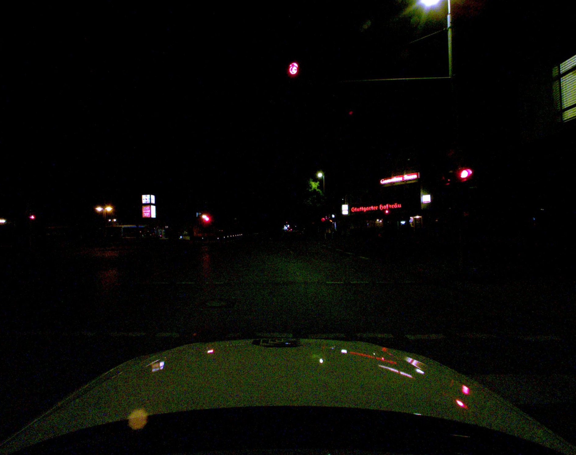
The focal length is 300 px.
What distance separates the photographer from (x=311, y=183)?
1503 inches

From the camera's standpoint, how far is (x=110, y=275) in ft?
33.3

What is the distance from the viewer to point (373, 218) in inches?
1732

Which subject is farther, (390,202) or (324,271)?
(390,202)

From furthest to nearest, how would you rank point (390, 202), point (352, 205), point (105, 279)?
point (352, 205), point (390, 202), point (105, 279)

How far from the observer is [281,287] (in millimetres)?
7532

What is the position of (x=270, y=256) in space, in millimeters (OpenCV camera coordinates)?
(-954, 1562, 16057)

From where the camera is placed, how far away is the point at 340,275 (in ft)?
31.6

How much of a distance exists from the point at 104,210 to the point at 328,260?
24.7m

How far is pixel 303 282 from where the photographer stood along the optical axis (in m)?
8.26

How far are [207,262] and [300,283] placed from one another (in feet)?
21.7

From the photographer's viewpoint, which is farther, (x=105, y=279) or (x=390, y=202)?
(x=390, y=202)

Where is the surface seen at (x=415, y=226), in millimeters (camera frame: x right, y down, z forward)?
(15781, -65, 37933)

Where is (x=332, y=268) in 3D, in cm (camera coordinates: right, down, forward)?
(166, 152, 1131)

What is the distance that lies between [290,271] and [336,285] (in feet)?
9.33

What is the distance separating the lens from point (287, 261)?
1366 cm

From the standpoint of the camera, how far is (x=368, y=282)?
8.30 m

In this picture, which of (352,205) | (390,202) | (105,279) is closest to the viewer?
(105,279)

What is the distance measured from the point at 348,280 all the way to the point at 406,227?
31.7 metres

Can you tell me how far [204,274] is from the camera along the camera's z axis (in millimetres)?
9867

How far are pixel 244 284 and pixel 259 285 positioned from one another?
1.59 ft

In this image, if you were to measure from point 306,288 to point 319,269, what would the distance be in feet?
12.2
